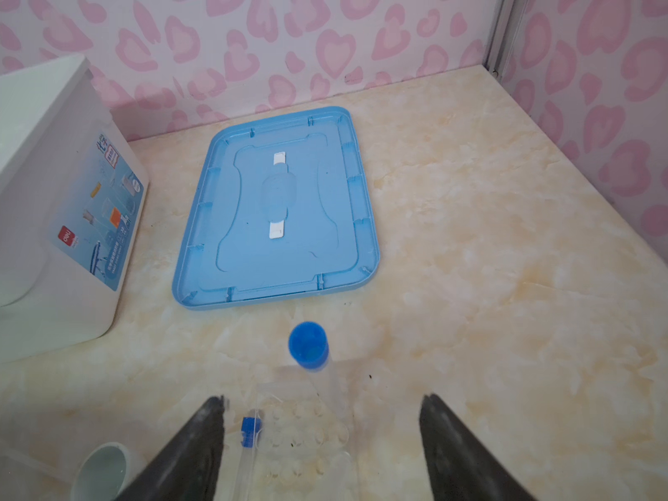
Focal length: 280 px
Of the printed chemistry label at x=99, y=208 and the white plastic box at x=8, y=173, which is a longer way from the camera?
That would be the printed chemistry label.
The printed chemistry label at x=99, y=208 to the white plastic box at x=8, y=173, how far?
Best guess: 11.2 cm.
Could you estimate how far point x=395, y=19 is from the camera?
Maybe 49.4 cm.
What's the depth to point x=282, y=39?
49.2 cm from the camera.
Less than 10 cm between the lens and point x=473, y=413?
nope
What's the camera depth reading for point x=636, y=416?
I'd estimate 22.3 cm.
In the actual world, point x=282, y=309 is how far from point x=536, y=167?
Looks like 36.0 cm.
